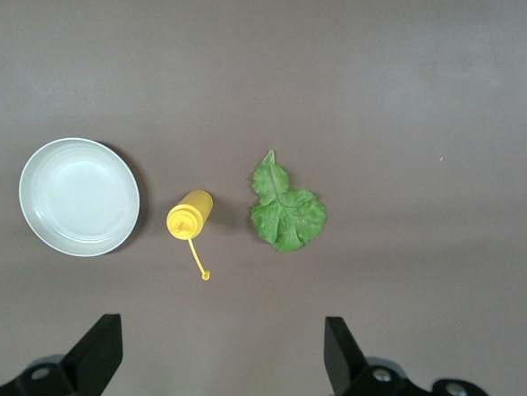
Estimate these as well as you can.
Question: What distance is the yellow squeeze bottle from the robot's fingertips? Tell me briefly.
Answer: 28.4 centimeters from the fingertips.

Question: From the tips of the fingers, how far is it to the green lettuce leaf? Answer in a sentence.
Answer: The gap is 42.1 centimeters.

